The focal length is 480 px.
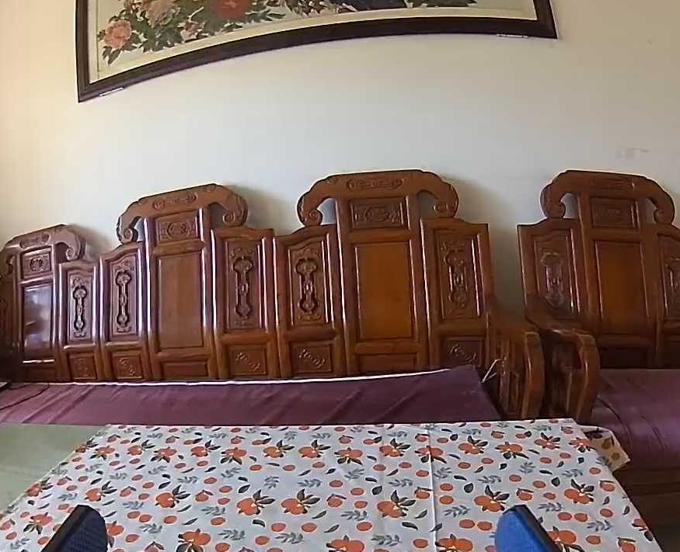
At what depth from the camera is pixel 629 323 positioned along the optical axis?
139.2 centimetres

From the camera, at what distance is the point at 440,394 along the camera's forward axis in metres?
1.266

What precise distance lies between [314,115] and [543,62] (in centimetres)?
83.5

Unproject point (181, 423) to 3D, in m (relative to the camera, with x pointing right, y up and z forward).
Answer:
(-0.433, -0.393, 1.208)

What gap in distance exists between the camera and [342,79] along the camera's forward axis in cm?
158.0

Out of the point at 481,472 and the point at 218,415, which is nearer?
the point at 481,472

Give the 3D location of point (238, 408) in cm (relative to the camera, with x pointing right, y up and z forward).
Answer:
(-28.3, -36.8, 128.2)

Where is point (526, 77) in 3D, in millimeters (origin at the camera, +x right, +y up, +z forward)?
(646, 721, 1489)

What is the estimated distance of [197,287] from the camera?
1636mm

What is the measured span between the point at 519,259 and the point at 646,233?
49.4 cm

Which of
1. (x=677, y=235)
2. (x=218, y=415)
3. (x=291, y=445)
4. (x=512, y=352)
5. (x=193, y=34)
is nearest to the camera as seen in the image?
(x=291, y=445)

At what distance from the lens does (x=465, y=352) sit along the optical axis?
4.839 feet

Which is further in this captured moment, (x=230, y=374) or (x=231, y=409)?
(x=230, y=374)

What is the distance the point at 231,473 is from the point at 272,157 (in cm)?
117.9

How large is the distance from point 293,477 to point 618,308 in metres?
1.250

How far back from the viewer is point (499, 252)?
155.7 centimetres

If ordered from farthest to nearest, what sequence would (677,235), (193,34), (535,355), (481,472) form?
1. (193,34)
2. (677,235)
3. (535,355)
4. (481,472)

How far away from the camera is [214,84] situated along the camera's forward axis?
5.371 ft

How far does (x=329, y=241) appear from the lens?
1.584m

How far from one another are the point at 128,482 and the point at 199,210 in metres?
1.124

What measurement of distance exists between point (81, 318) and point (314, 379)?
0.982 meters

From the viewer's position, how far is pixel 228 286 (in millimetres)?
1619

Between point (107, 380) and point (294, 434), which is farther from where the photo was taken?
point (107, 380)
